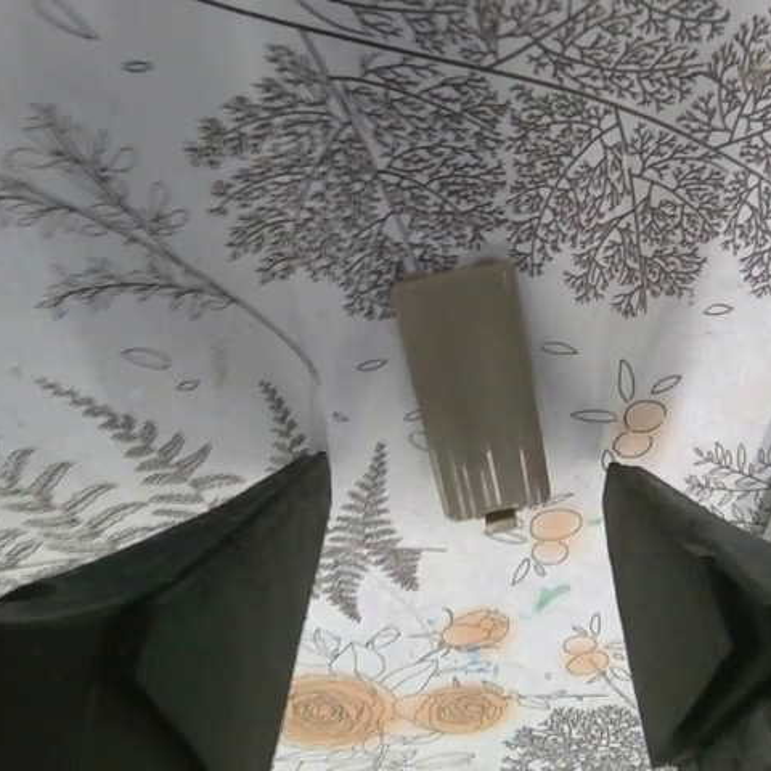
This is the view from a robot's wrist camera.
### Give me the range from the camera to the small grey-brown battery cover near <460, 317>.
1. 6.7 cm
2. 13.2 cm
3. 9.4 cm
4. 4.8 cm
2.

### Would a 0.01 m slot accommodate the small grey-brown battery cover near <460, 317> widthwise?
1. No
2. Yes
1.

